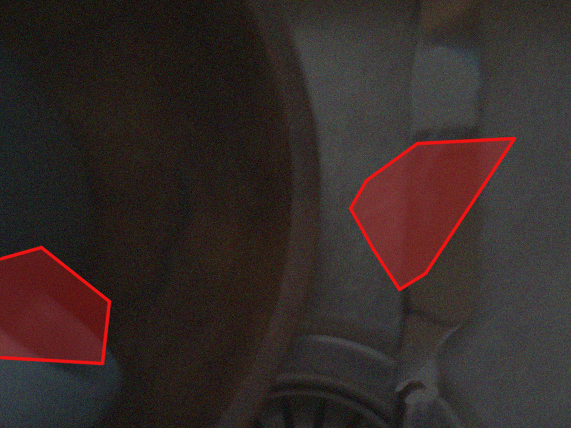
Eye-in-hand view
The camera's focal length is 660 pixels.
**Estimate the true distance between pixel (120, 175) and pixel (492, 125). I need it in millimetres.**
Just about 98 mm.

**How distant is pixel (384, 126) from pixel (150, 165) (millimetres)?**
Approximately 62 mm.

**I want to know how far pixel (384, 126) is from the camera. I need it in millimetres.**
176 mm, roughly.

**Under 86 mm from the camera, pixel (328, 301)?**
No

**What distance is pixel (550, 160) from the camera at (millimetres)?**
Its depth is about 168 mm.

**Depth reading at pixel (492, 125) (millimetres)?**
About 170 mm from the camera.

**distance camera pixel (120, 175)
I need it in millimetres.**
It's 176 mm away.

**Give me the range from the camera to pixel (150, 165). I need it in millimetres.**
Roughly 175 mm from the viewpoint.

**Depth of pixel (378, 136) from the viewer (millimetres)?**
Somewhere near 176 mm.

